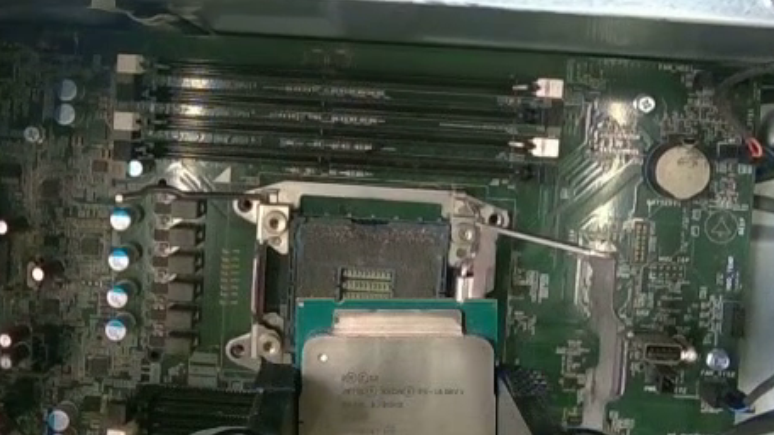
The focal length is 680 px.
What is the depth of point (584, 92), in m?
0.25
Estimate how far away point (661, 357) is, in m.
0.24
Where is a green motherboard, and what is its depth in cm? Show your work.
Location: (613, 157)
Opposite edges: (1, 266), (749, 226)
Size in the image = sqrt((749 - 1)^2 + (266 - 226)^2) = 749 px
Real size: about 28.6 cm
Distance from the camera = focal length * real size / size in the image = 680 * 28.6 / 749 = 26.0 cm
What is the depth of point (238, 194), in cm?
25.3
